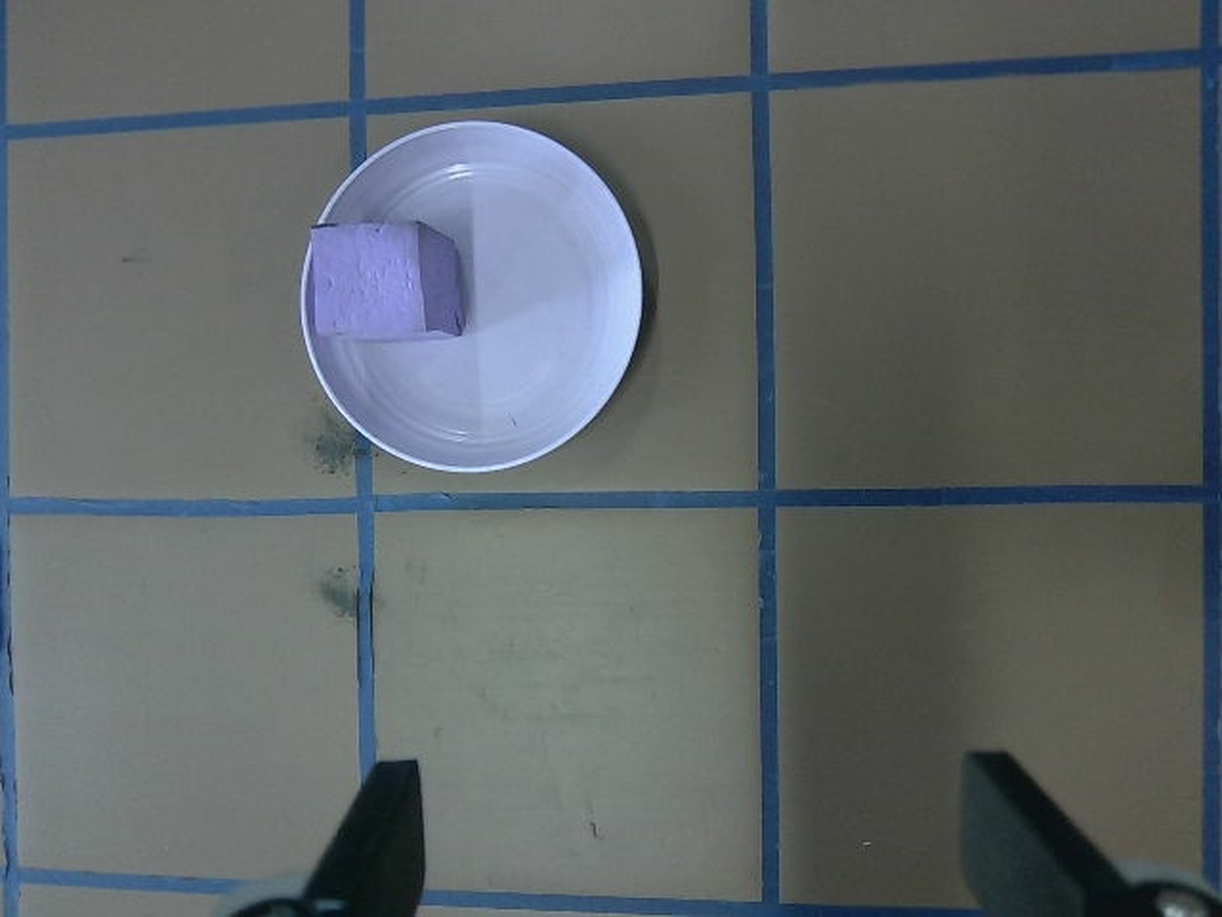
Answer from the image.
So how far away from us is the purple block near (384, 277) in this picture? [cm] approximately 46.5 centimeters
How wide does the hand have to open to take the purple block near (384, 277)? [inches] approximately 3.1 inches
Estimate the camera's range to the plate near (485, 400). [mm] approximately 521 millimeters
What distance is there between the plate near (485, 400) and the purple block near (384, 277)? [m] approximately 0.094 meters
